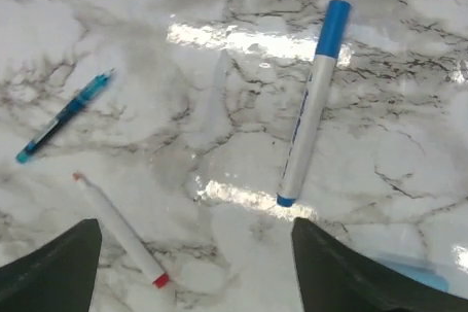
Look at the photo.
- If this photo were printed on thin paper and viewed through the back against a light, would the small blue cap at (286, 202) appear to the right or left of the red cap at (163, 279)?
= left
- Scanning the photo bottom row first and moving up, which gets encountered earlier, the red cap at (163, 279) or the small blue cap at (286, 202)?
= the red cap
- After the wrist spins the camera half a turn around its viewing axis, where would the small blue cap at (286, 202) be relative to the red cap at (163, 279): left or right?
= left
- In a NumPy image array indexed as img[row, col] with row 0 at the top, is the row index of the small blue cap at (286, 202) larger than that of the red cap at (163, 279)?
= no
